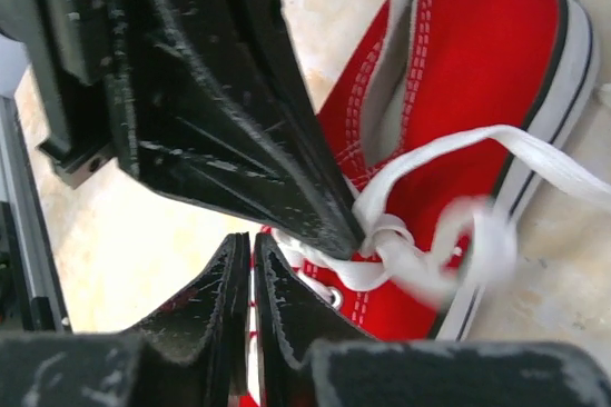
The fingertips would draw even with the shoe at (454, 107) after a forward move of 0.029 metres.
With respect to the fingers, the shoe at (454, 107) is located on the right.
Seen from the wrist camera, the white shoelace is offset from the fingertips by 0.049 metres right.
